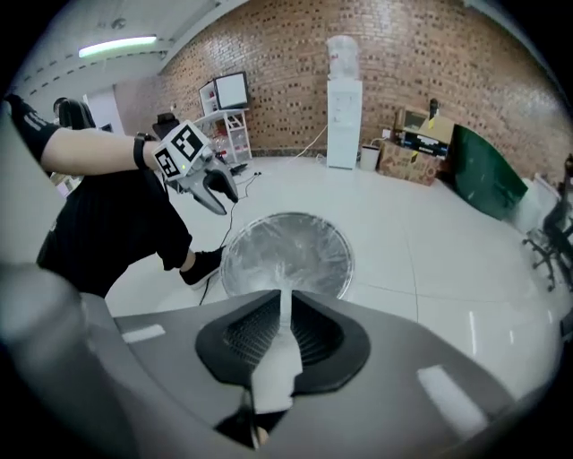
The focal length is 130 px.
Which is closer: the spot at (206, 152), the spot at (343, 154)? Reply in plain English.
Of the spot at (206, 152) and the spot at (343, 154), the lower depth value goes to the spot at (206, 152).

Tell me how far into the scene the spot at (262, 194) sits, measured from the camera. Reply in plain English.
The spot at (262, 194) lies at roughly 105.0 centimetres from the camera.

For this image, determine the depth of the spot at (346, 216). Reply in plain English.
From where the picture was taken, the spot at (346, 216) is about 75.3 centimetres away.

How far off is the spot at (336, 112) from whoever took this picture? Reply in plain English.
From the look of it, the spot at (336, 112) is 98.2 centimetres from the camera.

Is the spot at (175, 299) or the spot at (337, 128) the nearer one? Reply in plain English.
Between the spot at (337, 128) and the spot at (175, 299), the nearer to the camera turns out to be the spot at (175, 299).

